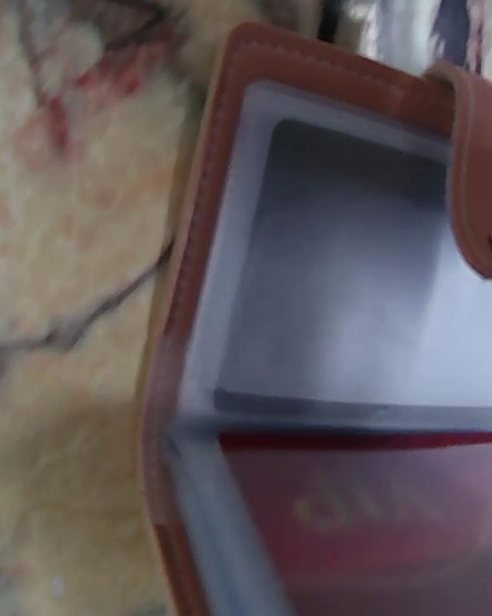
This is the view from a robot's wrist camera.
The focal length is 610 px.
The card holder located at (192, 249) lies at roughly 10.6 centimeters from the camera.
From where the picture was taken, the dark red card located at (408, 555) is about 9.0 centimeters away.
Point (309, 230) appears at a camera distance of 10.9 centimeters.
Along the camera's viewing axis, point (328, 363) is 11.9 centimeters out.
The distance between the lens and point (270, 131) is 10.2 centimeters.
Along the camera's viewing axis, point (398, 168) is 11.1 centimeters out.
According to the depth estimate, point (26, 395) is 10.7 centimeters from the camera.
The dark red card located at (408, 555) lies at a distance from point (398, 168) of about 7.0 centimeters.
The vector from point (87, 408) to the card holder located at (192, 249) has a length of 3.6 centimeters.
